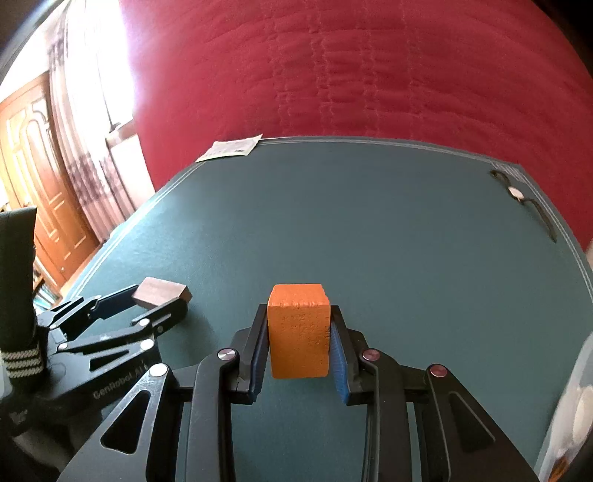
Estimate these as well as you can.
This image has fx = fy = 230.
The picture puts pixel (250, 58) at a depth of 38.1cm.
The distance from the camera to pixel (398, 160) comes out to 32.7cm.
The camera is separated from pixel (231, 252) by 22.4cm.
The depth of pixel (329, 213) exceeds that of pixel (485, 297) by 10.7cm.
The camera depth at pixel (335, 243) is 21.2cm.
Relative to the camera, pixel (368, 171) sits at a depth of 30.9cm.
